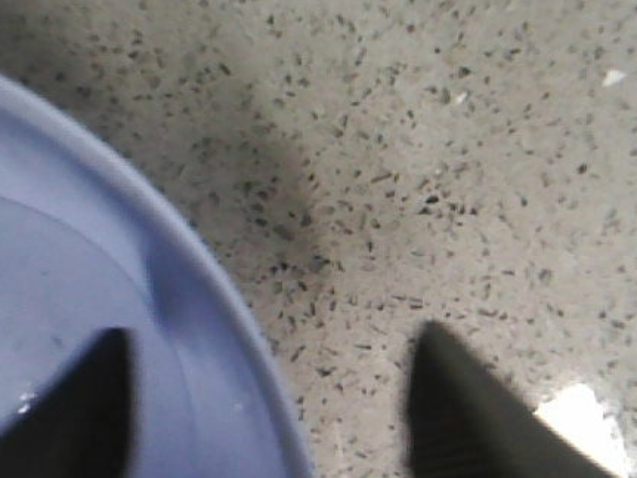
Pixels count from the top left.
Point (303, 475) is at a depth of 12.3 cm.
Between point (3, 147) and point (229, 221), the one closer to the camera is point (3, 147).
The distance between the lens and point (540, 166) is 16.3 cm.
